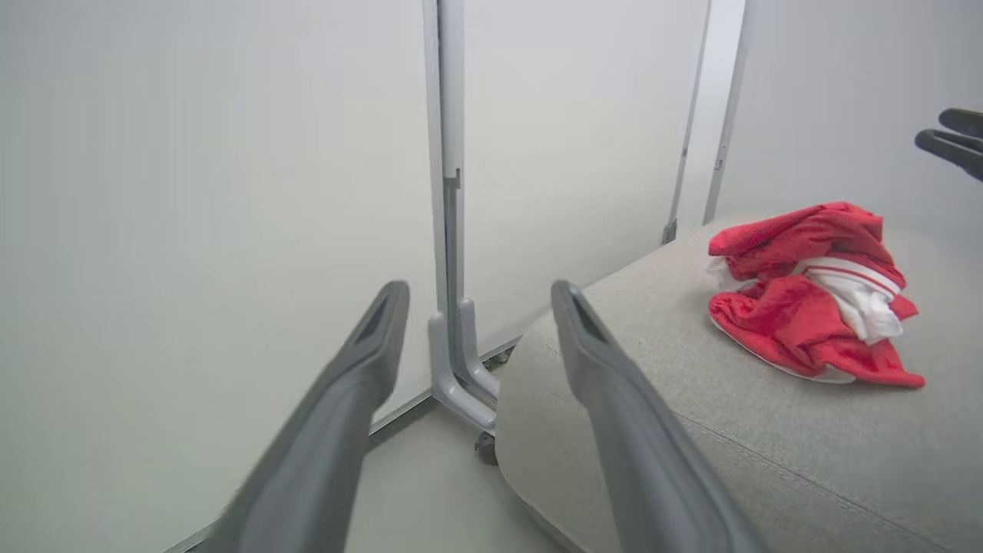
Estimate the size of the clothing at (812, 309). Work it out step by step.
Physical span ≈ 16.4 cm
Edges: (802, 210), (820, 381)
Span in the image = √((820 - 802)² + (381 - 210)²) = 172 px
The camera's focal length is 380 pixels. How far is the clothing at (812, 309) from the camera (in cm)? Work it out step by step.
Distance from the camera = focal length × physical span / span in the image = 380 × 16.4 / 172 = 36.2 cm
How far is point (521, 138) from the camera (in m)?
0.76
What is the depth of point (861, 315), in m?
0.32
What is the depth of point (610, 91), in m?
0.95
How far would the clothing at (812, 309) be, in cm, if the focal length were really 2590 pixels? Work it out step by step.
Distance from the camera = focal length × physical span / span in the image = 2590 × 16.4 / 172 = 247.0 cm
